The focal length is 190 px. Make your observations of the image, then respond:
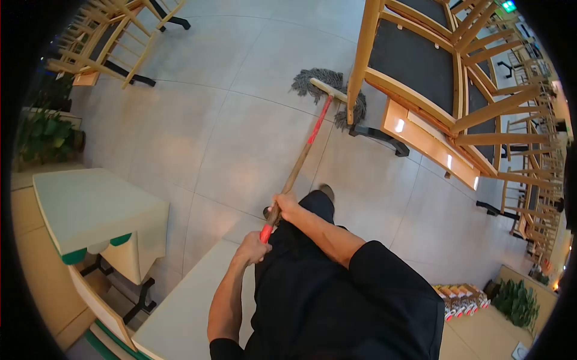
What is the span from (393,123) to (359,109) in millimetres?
756

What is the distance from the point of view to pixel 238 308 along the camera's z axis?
35.6cm

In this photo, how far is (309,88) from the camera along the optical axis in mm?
1177

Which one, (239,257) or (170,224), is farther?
(170,224)

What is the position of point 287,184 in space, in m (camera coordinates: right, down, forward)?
(-0.025, -0.012, 0.611)

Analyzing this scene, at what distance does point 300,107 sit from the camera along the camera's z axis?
1.198 metres

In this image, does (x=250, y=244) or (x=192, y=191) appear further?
(x=192, y=191)

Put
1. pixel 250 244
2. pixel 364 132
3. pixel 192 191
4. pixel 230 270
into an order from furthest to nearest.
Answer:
pixel 192 191 > pixel 364 132 > pixel 250 244 > pixel 230 270

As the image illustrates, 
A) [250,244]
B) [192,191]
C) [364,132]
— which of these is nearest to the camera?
[250,244]

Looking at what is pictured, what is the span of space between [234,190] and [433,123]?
123.2 centimetres

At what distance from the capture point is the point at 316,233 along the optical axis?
45.6cm

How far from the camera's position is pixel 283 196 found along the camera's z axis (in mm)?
534

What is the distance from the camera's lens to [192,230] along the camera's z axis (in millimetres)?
1282

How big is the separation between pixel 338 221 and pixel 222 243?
86.6cm

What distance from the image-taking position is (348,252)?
40.6 cm

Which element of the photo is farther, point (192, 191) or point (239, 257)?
point (192, 191)

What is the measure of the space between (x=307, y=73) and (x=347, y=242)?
3.958 feet

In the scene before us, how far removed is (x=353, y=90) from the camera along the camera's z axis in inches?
22.90

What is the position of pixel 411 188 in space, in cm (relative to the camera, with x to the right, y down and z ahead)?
(92.5, 0.3, 127.5)

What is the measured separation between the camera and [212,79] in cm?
108.4

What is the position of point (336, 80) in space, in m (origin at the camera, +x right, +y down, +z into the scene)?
(0.296, -0.782, 1.160)

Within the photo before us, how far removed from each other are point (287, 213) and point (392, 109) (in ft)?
1.542

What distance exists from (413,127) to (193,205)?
4.720 ft
